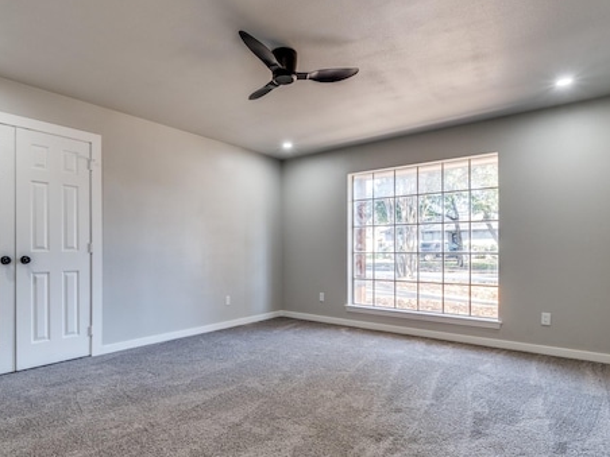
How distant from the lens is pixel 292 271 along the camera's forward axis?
602 cm

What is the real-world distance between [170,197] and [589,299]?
15.1 ft

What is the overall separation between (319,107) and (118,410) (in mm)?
3253

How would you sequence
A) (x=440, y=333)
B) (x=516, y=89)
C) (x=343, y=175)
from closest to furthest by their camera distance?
(x=516, y=89) → (x=440, y=333) → (x=343, y=175)

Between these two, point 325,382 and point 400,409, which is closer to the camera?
point 400,409

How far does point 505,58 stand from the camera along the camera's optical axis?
3083 millimetres

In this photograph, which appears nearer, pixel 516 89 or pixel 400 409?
pixel 400 409

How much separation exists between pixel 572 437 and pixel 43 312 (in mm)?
4238

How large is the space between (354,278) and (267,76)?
3171 millimetres

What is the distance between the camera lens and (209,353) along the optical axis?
3828 mm

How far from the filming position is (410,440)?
6.96 feet

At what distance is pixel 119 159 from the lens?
13.3ft

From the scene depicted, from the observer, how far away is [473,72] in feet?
10.8

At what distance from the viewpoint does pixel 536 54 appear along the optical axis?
3025 millimetres

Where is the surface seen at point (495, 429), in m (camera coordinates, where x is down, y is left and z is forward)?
(1.23, -1.16, 2.28)

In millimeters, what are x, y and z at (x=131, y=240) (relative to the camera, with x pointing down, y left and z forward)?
(143, 1953, 4114)

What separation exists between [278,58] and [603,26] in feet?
7.14

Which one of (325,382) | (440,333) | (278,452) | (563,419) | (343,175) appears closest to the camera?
(278,452)

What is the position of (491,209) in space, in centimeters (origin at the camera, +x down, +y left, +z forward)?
(-20, -212, 443)

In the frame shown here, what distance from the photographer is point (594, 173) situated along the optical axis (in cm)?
386

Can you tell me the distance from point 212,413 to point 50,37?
2.85 metres

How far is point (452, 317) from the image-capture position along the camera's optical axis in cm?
449

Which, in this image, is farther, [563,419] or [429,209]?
[429,209]
